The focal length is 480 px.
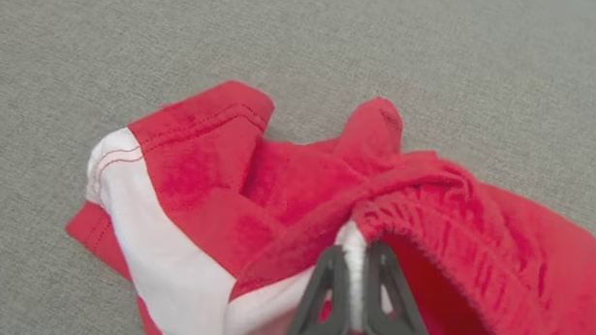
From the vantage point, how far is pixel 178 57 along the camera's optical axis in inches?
11.89

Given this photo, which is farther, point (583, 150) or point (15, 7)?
point (15, 7)

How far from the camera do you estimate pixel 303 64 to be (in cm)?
29.8

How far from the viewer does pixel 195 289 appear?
17.4 cm

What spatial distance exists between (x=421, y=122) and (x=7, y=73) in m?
0.241

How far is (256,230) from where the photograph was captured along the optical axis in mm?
185

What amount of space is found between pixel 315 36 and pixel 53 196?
0.576 ft

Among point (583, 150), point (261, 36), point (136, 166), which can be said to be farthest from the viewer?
point (261, 36)

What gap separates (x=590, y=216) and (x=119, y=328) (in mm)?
242

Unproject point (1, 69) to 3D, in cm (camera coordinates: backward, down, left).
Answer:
(-30.2, -5.6, 17.2)

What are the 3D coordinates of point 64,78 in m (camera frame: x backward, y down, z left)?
(-0.296, -0.050, 0.134)

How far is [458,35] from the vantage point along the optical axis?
0.316m

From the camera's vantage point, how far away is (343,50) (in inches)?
11.98

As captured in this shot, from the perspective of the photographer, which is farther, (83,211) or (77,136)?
(77,136)

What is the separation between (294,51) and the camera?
30.4cm

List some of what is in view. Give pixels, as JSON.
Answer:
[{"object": "gathered waistband", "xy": [494, 245]}]

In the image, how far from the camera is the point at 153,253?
0.189 meters

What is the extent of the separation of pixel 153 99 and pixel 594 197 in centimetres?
25.1
